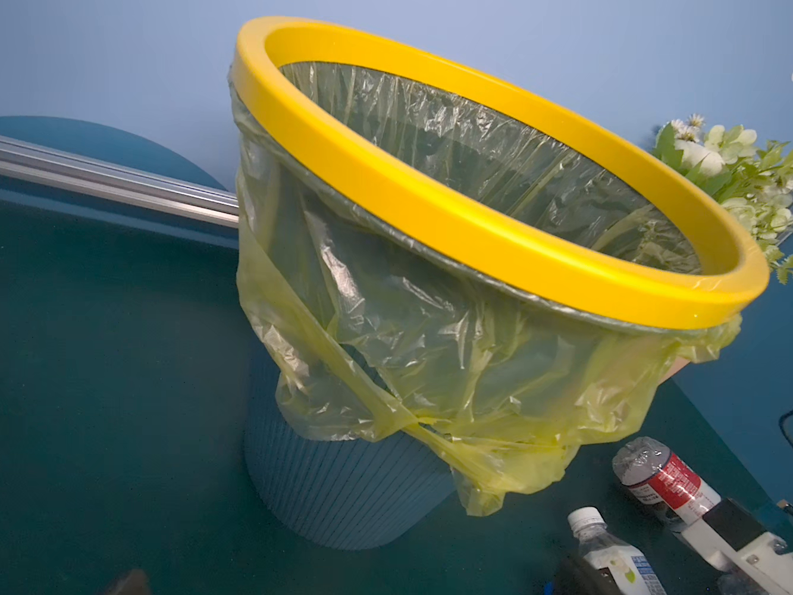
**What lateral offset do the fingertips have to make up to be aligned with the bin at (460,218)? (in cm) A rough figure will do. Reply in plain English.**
Looks like 4 centimetres to the right.

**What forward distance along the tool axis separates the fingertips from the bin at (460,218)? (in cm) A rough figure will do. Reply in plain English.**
Roughly 6 centimetres ahead of the tips.

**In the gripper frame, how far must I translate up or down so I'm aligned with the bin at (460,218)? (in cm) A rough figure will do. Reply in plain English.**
Go 7 centimetres up.

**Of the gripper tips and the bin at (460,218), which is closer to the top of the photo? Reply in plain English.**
The bin at (460,218) is closer to the top edge than the gripper tips.

